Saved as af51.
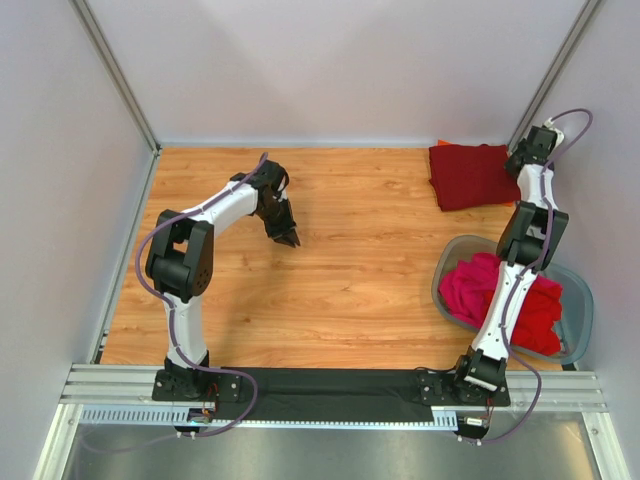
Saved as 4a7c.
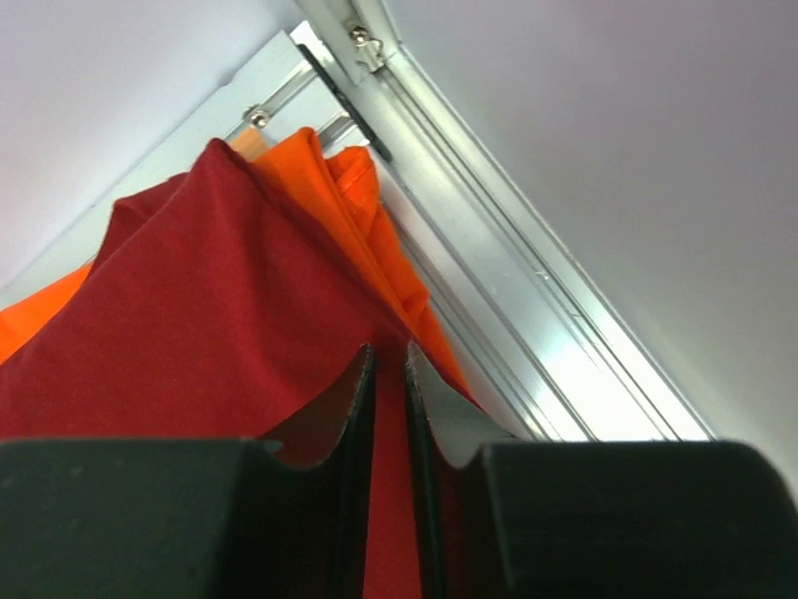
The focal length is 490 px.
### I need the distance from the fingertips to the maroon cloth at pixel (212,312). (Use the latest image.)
0.068 meters.

